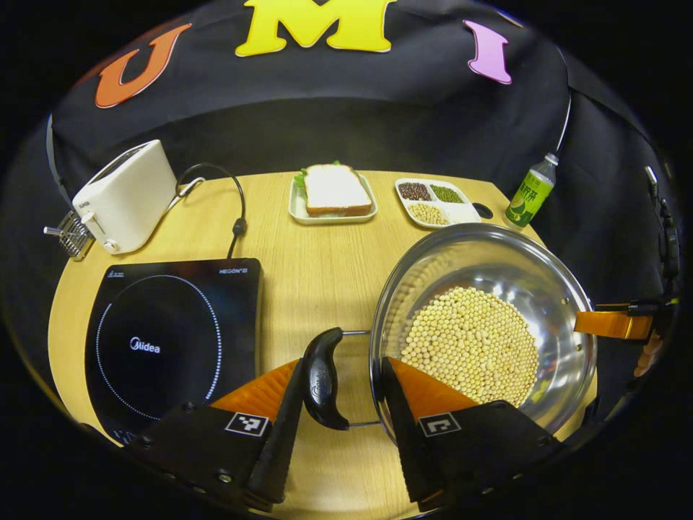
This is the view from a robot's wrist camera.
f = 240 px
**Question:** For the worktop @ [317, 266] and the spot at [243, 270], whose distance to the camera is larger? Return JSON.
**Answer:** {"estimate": "worktop @ [317, 266]"}

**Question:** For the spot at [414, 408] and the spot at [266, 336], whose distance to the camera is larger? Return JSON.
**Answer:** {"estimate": "spot at [266, 336]"}

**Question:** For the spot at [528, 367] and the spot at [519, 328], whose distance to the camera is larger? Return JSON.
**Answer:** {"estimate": "spot at [519, 328]"}

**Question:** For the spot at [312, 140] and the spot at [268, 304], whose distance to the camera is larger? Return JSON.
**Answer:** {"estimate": "spot at [312, 140]"}

